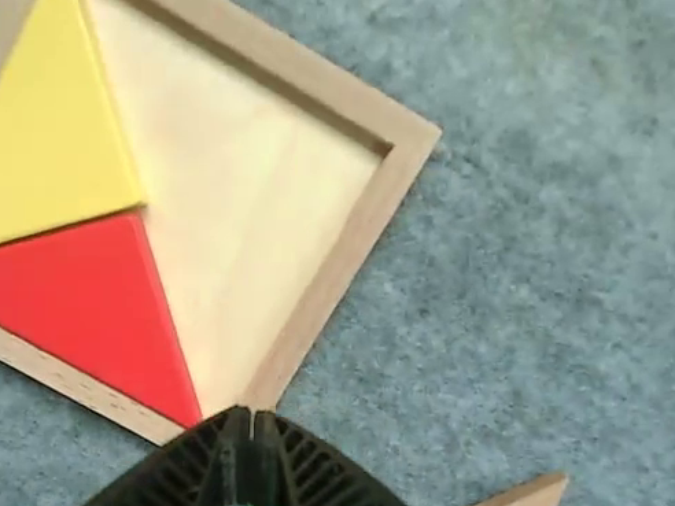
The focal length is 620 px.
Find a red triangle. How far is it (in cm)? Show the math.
Position in the image: (76, 290)
Edge pixels: (52, 353), (127, 214)
Apparent size = √((127 - 52)² + (353 - 214)²) = 158 px
True size ≈ 4.7 cm
Distance from the camera = focal length · true size / apparent size = 620 · 4.7 / 158 = 18.4 cm
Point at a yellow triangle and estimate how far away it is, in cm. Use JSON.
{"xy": [45, 163], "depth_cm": 17.1}
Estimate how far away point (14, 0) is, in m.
0.165
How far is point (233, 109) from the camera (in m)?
0.175
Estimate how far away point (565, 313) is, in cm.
18.6
